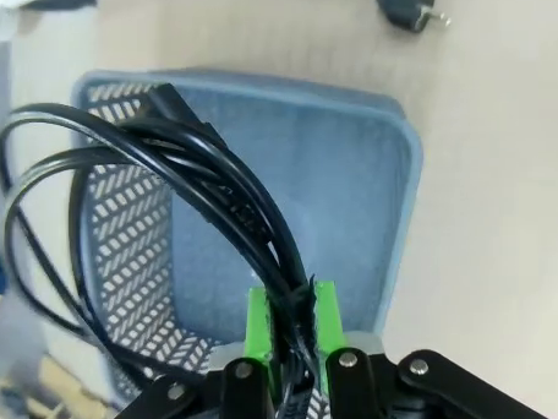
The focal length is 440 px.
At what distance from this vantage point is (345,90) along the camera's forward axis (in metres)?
0.314

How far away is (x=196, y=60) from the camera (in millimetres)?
365

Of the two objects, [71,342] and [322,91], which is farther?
[71,342]

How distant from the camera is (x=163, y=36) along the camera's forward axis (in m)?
0.365

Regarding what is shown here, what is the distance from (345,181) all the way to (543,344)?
25.7 cm

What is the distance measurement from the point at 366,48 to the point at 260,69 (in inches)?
3.49

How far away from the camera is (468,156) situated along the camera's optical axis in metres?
0.329

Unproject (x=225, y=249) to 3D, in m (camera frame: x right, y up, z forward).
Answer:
(-0.052, -0.038, 0.426)

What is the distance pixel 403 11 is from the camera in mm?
277

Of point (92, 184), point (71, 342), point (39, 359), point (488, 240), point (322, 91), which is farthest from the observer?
point (39, 359)

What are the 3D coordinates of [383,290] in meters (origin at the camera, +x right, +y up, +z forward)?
(0.062, -0.049, 0.256)

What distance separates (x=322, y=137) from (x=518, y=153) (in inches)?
6.29

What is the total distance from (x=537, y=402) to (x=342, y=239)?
0.292 meters

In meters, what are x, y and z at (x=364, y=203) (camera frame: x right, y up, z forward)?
(0.071, 0.005, 0.365)

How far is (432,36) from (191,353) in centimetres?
38.0

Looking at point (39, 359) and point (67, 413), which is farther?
point (67, 413)

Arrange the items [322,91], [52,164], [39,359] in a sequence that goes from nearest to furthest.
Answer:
1. [52,164]
2. [322,91]
3. [39,359]

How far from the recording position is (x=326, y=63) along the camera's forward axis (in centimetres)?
33.5

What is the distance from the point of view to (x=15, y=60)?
148.0 centimetres

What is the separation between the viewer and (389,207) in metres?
0.359

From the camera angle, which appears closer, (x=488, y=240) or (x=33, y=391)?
(x=488, y=240)

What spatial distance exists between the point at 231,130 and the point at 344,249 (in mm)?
142

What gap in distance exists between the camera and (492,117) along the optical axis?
0.311 metres
